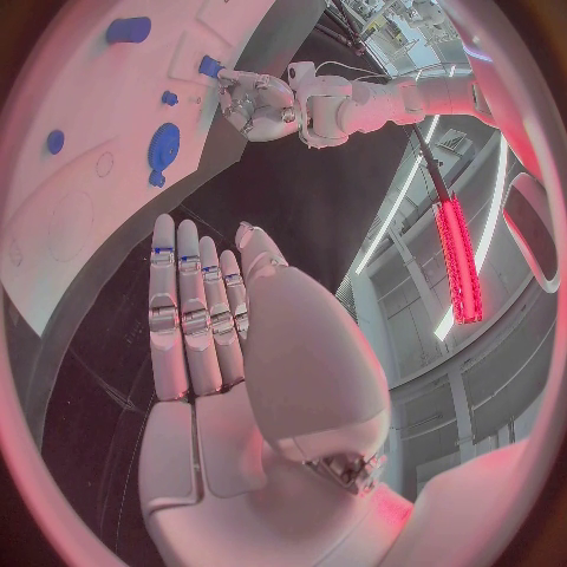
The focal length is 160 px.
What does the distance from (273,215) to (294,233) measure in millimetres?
198

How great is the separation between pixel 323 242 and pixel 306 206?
28.1 cm

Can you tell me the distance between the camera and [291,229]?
3.880 ft

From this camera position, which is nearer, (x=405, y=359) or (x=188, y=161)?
(x=188, y=161)

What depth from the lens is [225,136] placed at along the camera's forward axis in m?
0.368

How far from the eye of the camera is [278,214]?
1.121 meters

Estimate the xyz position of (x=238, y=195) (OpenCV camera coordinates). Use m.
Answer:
(-0.278, -0.482, 1.020)

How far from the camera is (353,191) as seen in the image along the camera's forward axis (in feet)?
3.634

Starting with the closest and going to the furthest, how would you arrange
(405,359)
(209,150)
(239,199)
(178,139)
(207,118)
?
(178,139) → (207,118) → (209,150) → (239,199) → (405,359)

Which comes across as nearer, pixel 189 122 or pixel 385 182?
pixel 189 122

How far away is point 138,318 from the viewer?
519mm

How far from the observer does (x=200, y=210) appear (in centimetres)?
89.1

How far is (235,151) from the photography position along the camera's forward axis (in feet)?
1.812

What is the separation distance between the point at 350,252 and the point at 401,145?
952mm

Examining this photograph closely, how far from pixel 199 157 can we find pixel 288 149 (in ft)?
2.776

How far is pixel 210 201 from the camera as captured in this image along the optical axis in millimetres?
951

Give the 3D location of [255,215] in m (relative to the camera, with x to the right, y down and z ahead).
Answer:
(-0.162, -0.385, 1.098)

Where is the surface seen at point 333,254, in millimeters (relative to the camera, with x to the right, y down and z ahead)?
(471, -191, 1302)

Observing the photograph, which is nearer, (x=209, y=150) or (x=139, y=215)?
(x=139, y=215)

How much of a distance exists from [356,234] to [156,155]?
4.558 feet

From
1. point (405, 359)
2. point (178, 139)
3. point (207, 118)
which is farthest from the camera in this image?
point (405, 359)

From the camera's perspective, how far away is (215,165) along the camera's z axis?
0.438 meters

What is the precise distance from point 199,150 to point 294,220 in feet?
3.062
